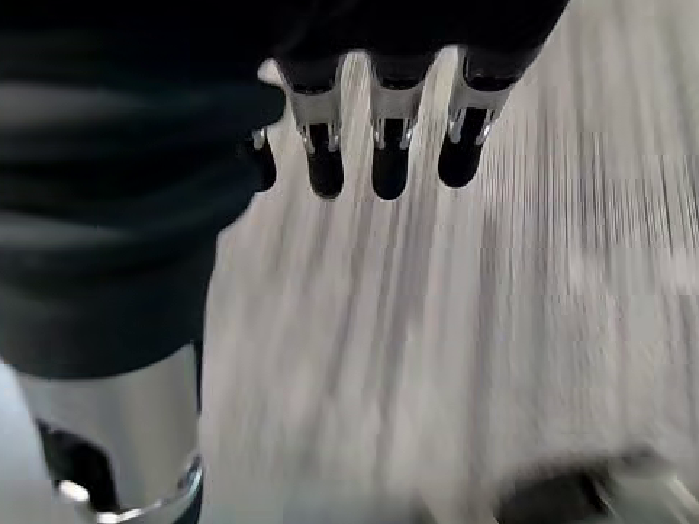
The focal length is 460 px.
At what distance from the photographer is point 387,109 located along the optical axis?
0.483 feet

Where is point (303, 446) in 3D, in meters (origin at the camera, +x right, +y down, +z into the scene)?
(-0.062, 0.249, 0.603)

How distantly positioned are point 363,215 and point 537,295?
284mm

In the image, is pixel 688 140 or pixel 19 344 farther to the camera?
pixel 688 140

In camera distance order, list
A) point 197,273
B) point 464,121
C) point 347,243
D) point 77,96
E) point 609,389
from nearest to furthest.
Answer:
point 77,96 < point 197,273 < point 464,121 < point 609,389 < point 347,243

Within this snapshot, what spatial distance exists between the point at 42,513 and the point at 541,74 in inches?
30.92

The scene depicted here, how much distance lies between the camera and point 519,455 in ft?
1.684

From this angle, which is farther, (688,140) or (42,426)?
(688,140)

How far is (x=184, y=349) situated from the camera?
2.80 inches

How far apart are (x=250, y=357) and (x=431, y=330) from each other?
0.277 meters

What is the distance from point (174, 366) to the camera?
0.228 ft

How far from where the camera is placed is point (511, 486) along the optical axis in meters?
0.503

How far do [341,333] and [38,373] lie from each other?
1.957ft

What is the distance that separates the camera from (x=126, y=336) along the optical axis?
0.062 meters

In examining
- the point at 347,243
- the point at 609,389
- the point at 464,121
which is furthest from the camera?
the point at 347,243

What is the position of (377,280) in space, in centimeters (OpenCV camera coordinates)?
(4.1, 2.8, 66.5)

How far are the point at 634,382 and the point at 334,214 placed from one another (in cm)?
46.8

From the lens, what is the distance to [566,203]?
61.8 cm

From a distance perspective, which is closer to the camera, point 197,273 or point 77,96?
point 77,96

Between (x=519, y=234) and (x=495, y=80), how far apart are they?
546 millimetres

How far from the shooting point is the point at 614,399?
50.3 cm

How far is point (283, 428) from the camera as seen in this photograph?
62.2 cm

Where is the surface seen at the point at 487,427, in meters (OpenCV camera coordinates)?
(0.167, 0.199, 0.538)
